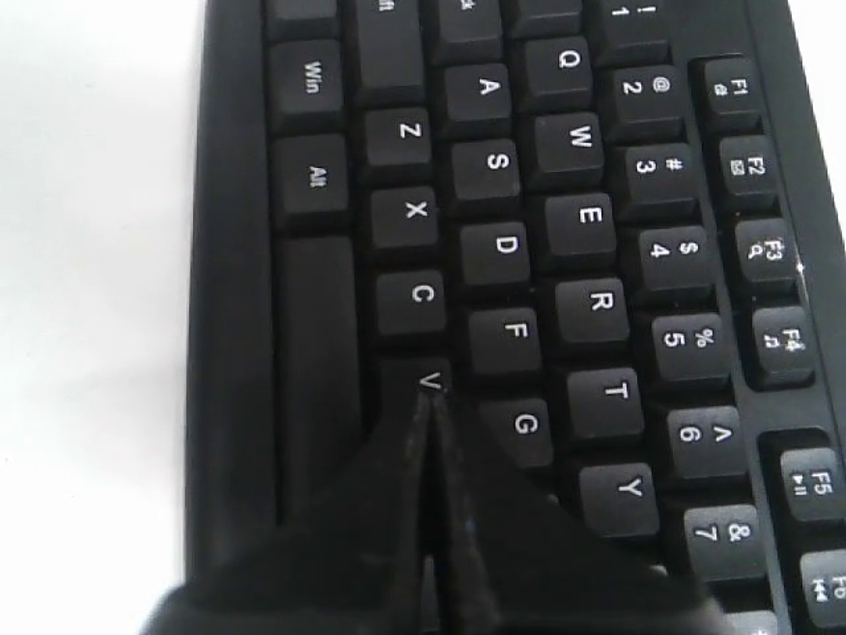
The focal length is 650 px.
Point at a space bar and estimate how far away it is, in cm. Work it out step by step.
Location: (319, 409)
Edges: (278, 377), (359, 375)
Apparent size = sqrt((359 - 278)**2 + (377 - 375)**2) = 81 px
Physical size ~ 1.7 cm
Depth = focal length * physical size / apparent size = 650 * 1.7 / 81 = 13.6 cm
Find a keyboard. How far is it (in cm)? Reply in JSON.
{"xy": [553, 211], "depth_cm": 14.1}
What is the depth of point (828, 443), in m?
0.132
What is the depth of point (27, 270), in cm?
15.5
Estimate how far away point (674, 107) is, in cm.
14.6
